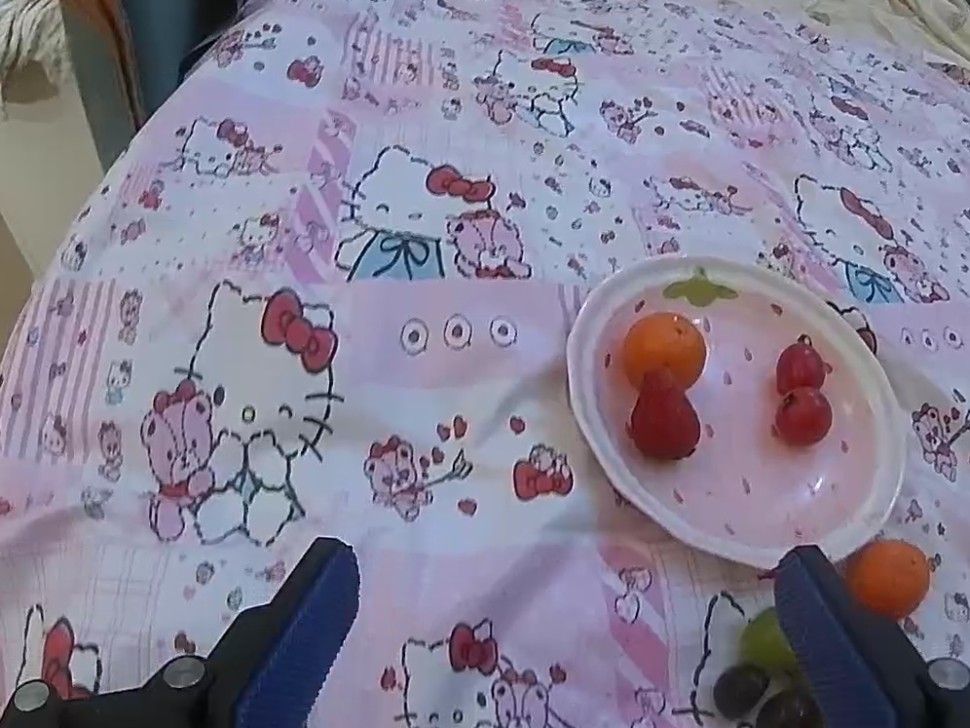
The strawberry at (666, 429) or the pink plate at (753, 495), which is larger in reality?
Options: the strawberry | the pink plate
the pink plate
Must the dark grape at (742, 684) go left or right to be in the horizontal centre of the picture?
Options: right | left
left
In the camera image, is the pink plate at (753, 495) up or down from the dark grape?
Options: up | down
up
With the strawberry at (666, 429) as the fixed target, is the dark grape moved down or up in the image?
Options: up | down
up
